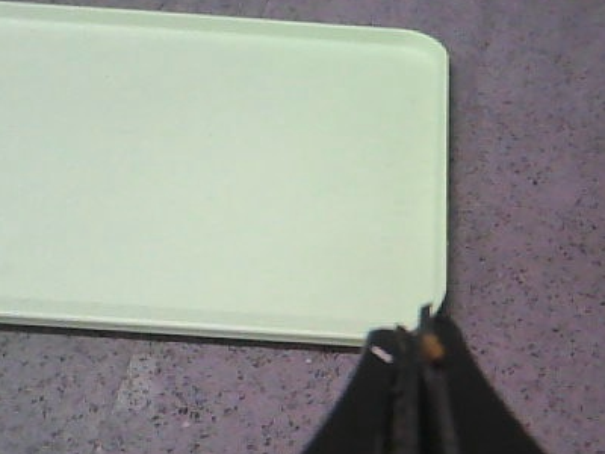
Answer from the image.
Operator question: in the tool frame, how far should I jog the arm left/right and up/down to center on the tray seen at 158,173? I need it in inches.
5.4in left and 2.7in down
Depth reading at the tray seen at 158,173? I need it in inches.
15.9in
